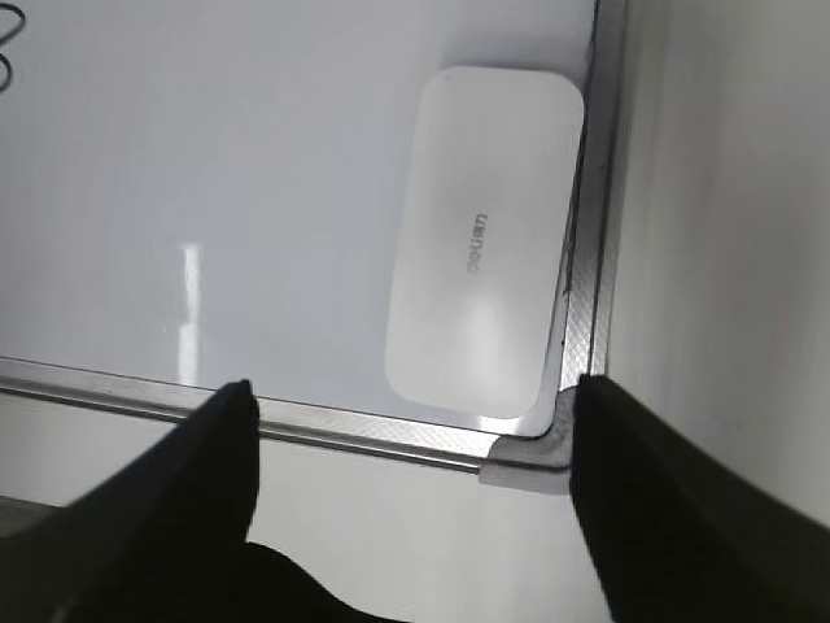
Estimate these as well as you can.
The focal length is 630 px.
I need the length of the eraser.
approximately 13.6 cm
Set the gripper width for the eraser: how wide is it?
approximately 6.4 cm
